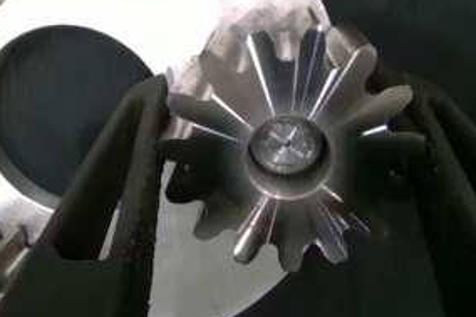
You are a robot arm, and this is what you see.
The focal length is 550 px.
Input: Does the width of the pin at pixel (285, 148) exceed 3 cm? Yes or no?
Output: no
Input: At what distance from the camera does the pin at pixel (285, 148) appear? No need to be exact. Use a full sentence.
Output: From the viewpoint of this photo, the pin at pixel (285, 148) is 4 in away.
